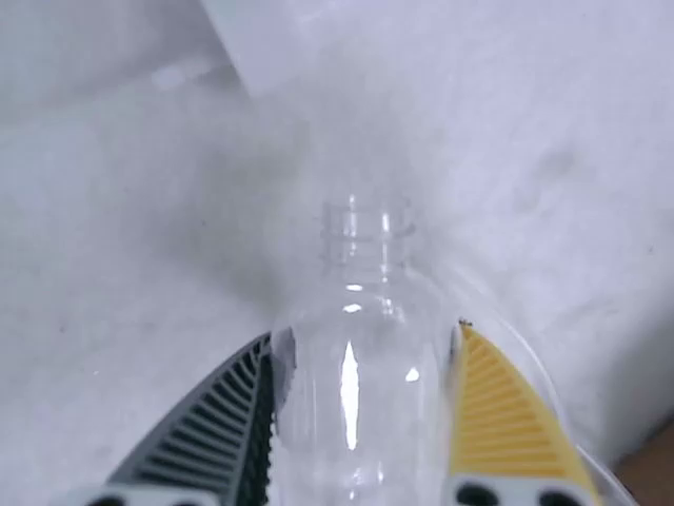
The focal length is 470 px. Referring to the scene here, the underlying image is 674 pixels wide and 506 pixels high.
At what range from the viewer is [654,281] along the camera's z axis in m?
0.15

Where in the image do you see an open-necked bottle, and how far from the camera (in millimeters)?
(364, 242), 132 millimeters

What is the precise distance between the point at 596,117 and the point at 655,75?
0.02m

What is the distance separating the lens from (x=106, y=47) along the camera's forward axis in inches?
4.57

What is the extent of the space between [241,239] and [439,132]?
0.06 metres

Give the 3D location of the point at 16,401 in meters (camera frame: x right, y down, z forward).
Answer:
(-0.091, 0.041, 0.134)

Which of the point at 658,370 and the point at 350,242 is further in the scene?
the point at 658,370

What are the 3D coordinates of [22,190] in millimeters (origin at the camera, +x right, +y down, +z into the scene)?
(-80, -16, 121)

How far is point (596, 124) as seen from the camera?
0.14 metres

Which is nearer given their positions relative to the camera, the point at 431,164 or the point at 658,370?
the point at 431,164

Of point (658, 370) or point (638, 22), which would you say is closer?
point (638, 22)

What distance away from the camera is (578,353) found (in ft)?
0.50

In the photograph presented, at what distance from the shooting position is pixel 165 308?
0.437ft

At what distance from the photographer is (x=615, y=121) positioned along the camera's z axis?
137 millimetres

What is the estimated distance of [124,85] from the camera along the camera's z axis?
119 millimetres

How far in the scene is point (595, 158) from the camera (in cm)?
13.9

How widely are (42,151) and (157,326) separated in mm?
54

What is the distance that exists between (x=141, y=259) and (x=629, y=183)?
0.466 feet
